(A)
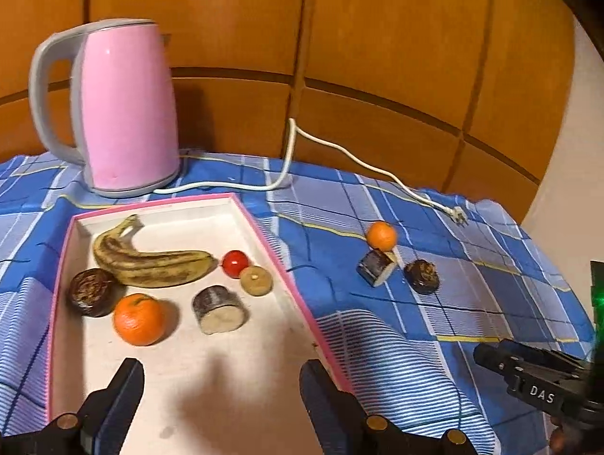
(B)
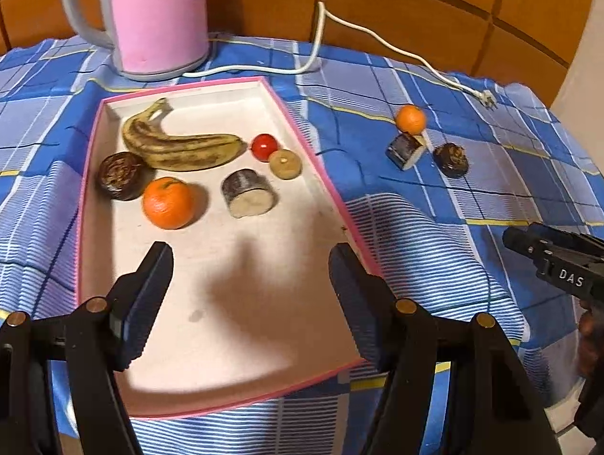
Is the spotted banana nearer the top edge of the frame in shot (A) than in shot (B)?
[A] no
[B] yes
A
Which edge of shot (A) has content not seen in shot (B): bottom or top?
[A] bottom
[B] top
B
